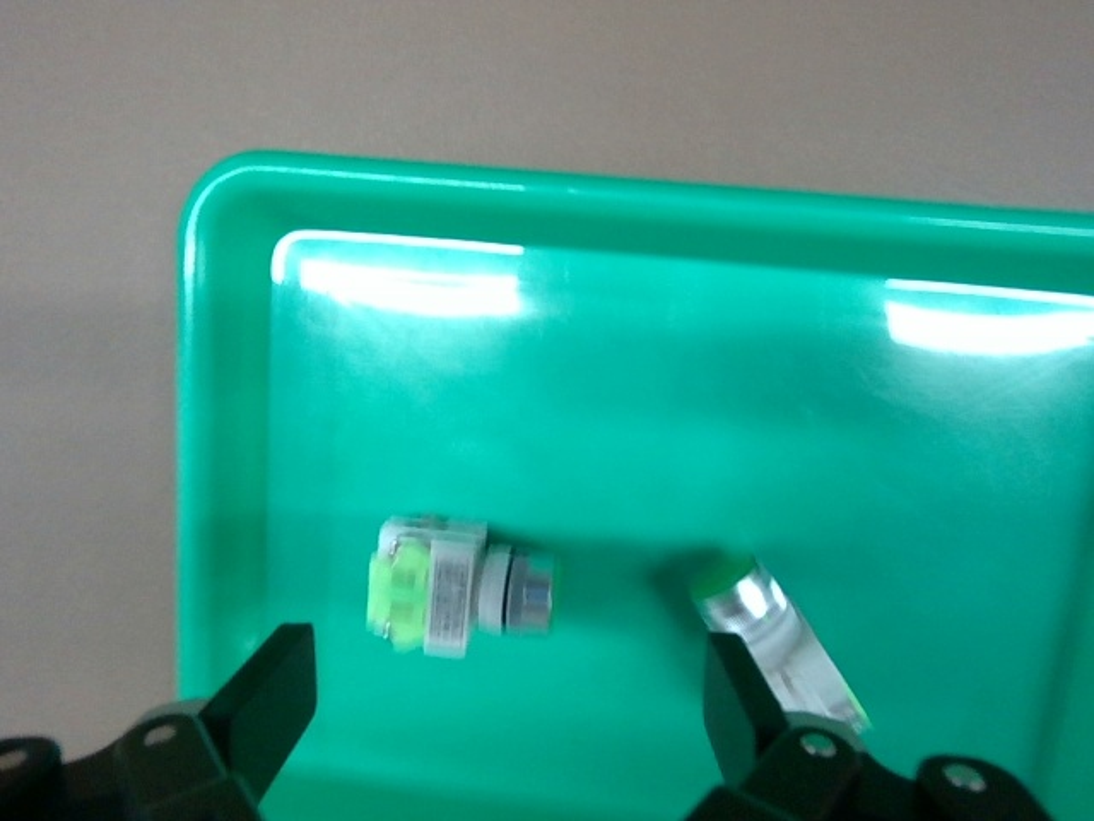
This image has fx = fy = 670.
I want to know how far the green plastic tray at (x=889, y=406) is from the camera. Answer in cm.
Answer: 22.8
